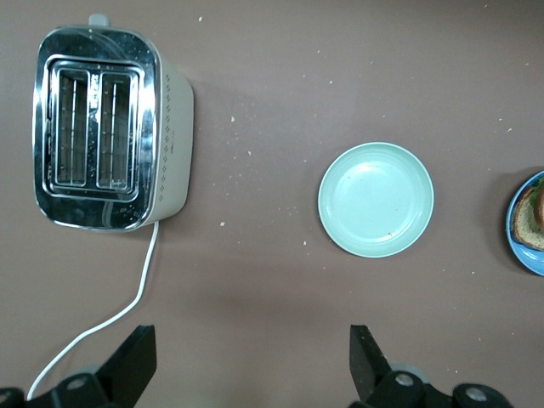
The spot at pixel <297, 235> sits 0.589 meters from the camera.
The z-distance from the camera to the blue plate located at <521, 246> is 0.577 meters.
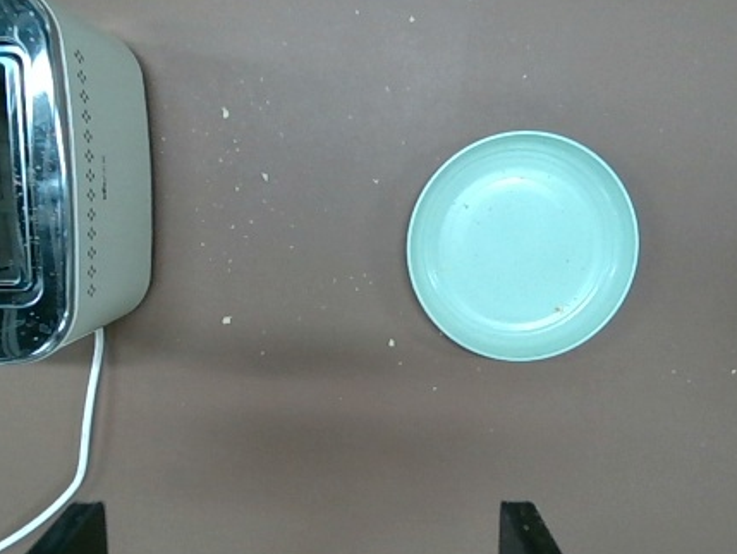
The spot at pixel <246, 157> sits 0.582 meters from the camera.
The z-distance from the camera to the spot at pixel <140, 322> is 0.603 meters.
